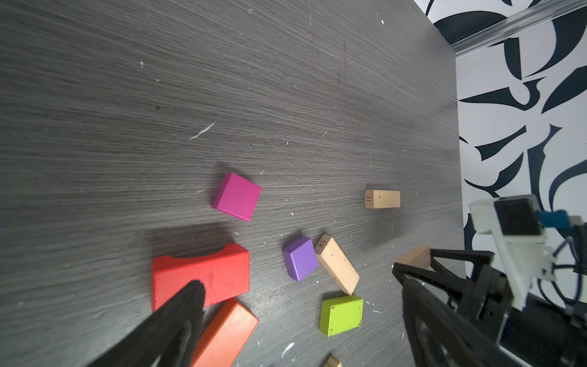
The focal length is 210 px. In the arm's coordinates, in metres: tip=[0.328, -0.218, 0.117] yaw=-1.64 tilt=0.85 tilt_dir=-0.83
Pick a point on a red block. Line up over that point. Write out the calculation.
Red block: at (221, 270)
Spot straight below the gripper: (237, 258)
Offset right in the picture ~ -0.012 m
Offset up in the picture ~ -0.007 m
Picture right, in the arm's axes = (cos(yaw), sin(yaw)) = (cos(-1.64), sin(-1.64)) = (-0.069, -0.998)
Picture up, in the arm's axes = (-sin(yaw), cos(yaw)) = (0.998, -0.069)
Move = offset right * picture right + offset up * picture up = -0.012 * (-0.069, -0.998) + (-0.007) * (0.998, -0.069) = (-0.006, 0.012) m
Target = tip + move = (0.328, -0.218) + (-0.006, 0.012) = (0.322, -0.206) m
Length of the move = sqrt((-0.006)**2 + 0.012**2) = 0.013 m
Already lined up (within 0.02 m)? 0.013 < 0.02, so yes
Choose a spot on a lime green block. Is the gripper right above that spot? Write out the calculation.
Lime green block: at (341, 314)
Spot straight below the gripper: (237, 258)
Offset right in the picture ~ 0.132 m
Offset up in the picture ~ -0.084 m
Picture right, in the arm's axes = (cos(yaw), sin(yaw)) = (cos(-1.64), sin(-1.64)) = (-0.069, -0.998)
Picture up, in the arm's axes = (-sin(yaw), cos(yaw)) = (0.998, -0.069)
Move = offset right * picture right + offset up * picture up = 0.132 * (-0.069, -0.998) + (-0.084) * (0.998, -0.069) = (-0.093, -0.126) m
Target = tip + move = (0.328, -0.218) + (-0.093, -0.126) = (0.235, -0.344) m
Length of the move = sqrt((-0.093)**2 + (-0.126)**2) = 0.157 m
Lined up (within 0.02 m)? 0.157 >= 0.02, so no
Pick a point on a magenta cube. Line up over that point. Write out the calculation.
Magenta cube: at (239, 193)
Spot straight below the gripper: (237, 258)
Offset right in the picture ~ 0.005 m
Offset up in the picture ~ 0.045 m
Picture right, in the arm's axes = (cos(yaw), sin(yaw)) = (cos(-1.64), sin(-1.64)) = (-0.069, -0.998)
Picture up, in the arm's axes = (-sin(yaw), cos(yaw)) = (0.998, -0.069)
Move = offset right * picture right + offset up * picture up = 0.005 * (-0.069, -0.998) + 0.045 * (0.998, -0.069) = (0.045, -0.008) m
Target = tip + move = (0.328, -0.218) + (0.045, -0.008) = (0.373, -0.226) m
Length of the move = sqrt(0.045**2 + (-0.008)**2) = 0.046 m
Already lined up (within 0.02 m)? 0.046 >= 0.02, so no
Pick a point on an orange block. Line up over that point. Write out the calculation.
Orange block: at (225, 337)
Spot straight below the gripper: (237, 258)
Offset right in the picture ~ -0.002 m
Offset up in the picture ~ -0.058 m
Picture right, in the arm's axes = (cos(yaw), sin(yaw)) = (cos(-1.64), sin(-1.64)) = (-0.069, -0.998)
Picture up, in the arm's axes = (-sin(yaw), cos(yaw)) = (0.998, -0.069)
Move = offset right * picture right + offset up * picture up = -0.002 * (-0.069, -0.998) + (-0.058) * (0.998, -0.069) = (-0.058, 0.006) m
Target = tip + move = (0.328, -0.218) + (-0.058, 0.006) = (0.270, -0.212) m
Length of the move = sqrt((-0.058)**2 + 0.006**2) = 0.058 m
Already lined up (within 0.02 m)? 0.058 >= 0.02, so no
